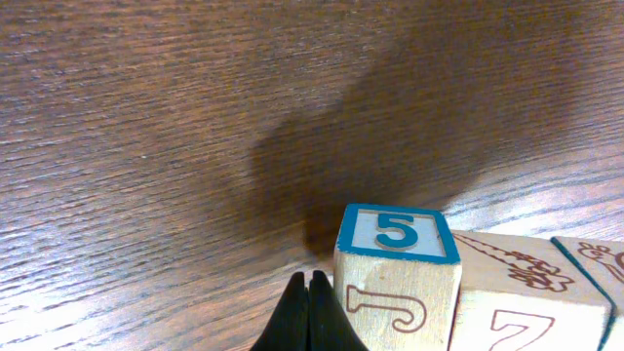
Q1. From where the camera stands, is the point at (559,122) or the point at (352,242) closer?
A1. the point at (352,242)

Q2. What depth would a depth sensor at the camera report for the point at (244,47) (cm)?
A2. ~8.1 centimetres

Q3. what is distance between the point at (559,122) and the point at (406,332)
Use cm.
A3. ~10.2 centimetres

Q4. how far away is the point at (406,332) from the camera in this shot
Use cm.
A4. ~8.5 centimetres

